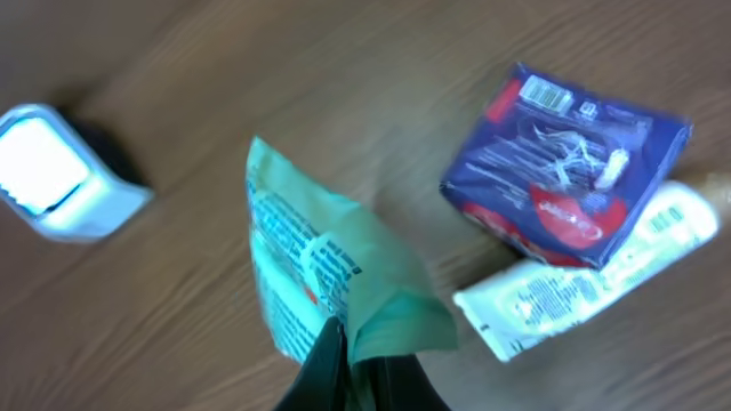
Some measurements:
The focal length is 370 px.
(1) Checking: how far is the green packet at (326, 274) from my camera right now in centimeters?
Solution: 10.1
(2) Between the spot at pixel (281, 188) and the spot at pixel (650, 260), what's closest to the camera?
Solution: spot at pixel (281, 188)
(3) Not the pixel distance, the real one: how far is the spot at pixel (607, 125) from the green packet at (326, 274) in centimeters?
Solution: 25.3
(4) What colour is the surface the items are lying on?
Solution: Brown
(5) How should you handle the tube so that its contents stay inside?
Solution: Grip it gently and avoid squeezing it hard.
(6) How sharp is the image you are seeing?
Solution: The image is blurry, so the small print on the items is hard to read.
